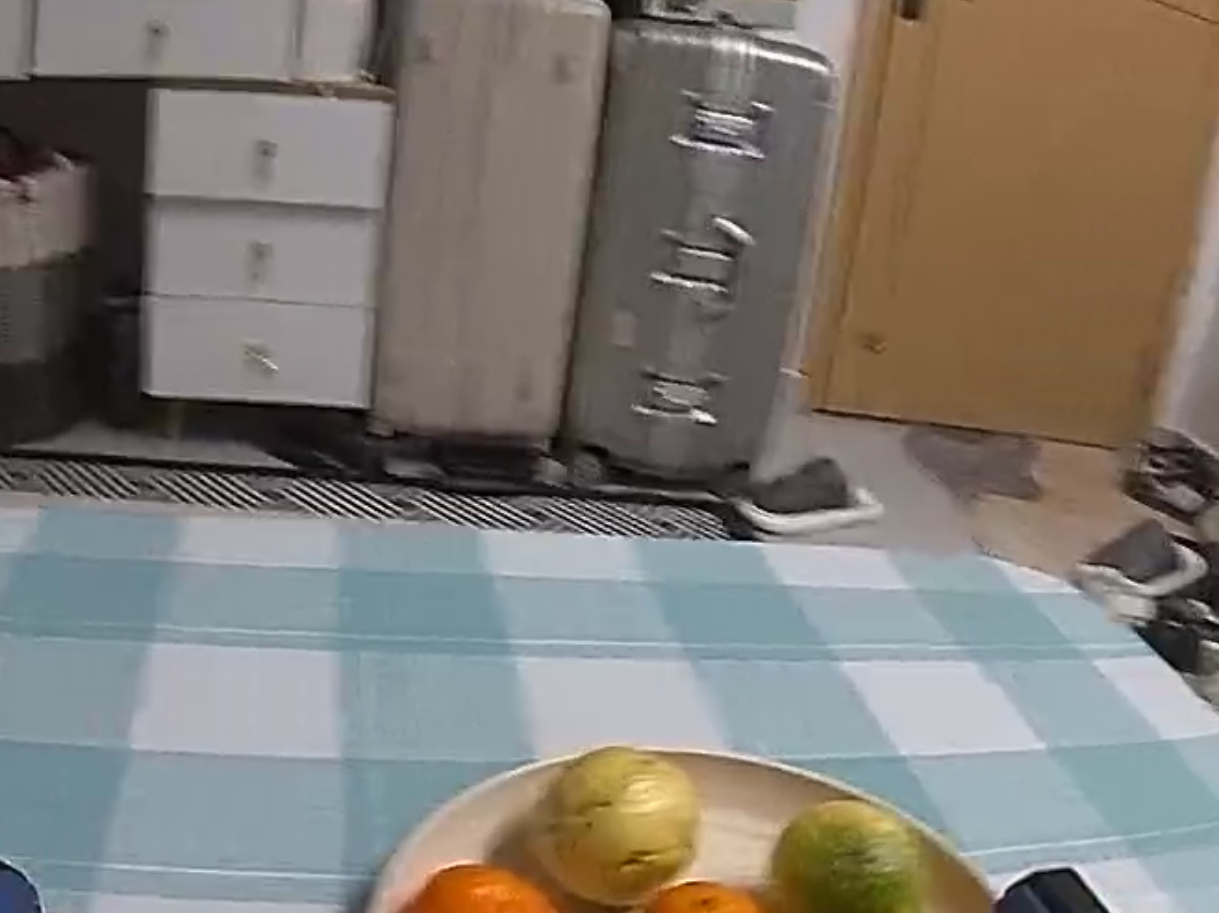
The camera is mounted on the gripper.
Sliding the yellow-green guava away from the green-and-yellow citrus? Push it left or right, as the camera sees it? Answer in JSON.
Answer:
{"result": "left"}
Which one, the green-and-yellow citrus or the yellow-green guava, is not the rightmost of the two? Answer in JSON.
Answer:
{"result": "the yellow-green guava"}
